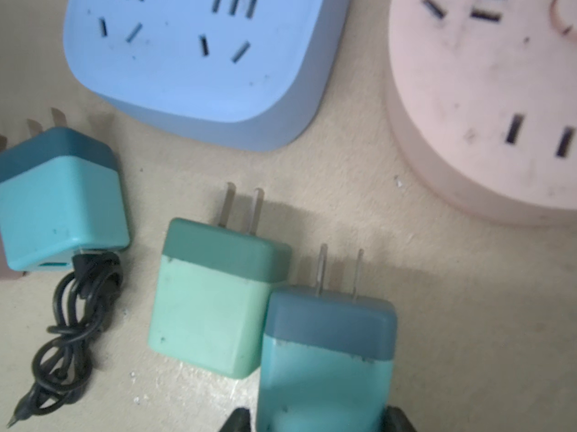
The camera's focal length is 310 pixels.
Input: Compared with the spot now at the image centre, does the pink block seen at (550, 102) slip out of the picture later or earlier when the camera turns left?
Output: earlier
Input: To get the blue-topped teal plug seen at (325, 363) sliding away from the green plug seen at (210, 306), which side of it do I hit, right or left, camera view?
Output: left
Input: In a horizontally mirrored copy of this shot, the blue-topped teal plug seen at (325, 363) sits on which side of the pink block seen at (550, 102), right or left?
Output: right
